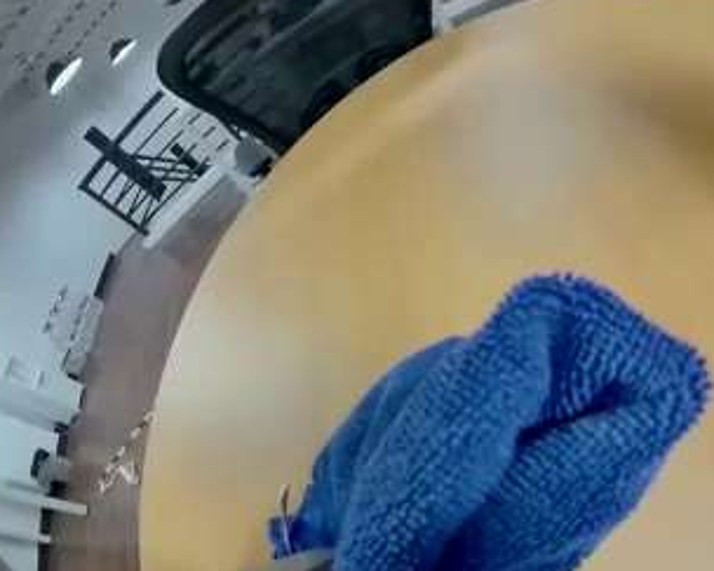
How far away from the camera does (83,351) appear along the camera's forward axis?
10.274ft

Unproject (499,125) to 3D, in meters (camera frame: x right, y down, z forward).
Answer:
(0.112, -0.135, 0.279)

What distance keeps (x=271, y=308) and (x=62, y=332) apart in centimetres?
401.5

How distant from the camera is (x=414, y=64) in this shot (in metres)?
0.458

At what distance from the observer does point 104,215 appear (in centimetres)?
418.8

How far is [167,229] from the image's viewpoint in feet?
11.758

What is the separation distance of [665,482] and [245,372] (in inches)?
10.77

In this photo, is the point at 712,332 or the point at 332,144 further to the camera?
the point at 332,144

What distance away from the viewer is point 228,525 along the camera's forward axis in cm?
19.2

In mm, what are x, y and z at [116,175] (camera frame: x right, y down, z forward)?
(-2508, -1259, 3489)

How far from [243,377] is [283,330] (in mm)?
49

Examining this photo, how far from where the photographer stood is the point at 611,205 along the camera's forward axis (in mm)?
179

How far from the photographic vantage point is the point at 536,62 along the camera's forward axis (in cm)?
31.5

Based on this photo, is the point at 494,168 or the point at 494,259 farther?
the point at 494,168

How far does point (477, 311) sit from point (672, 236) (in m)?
0.113

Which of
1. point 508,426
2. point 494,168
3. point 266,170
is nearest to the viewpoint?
point 508,426

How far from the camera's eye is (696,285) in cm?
12.8
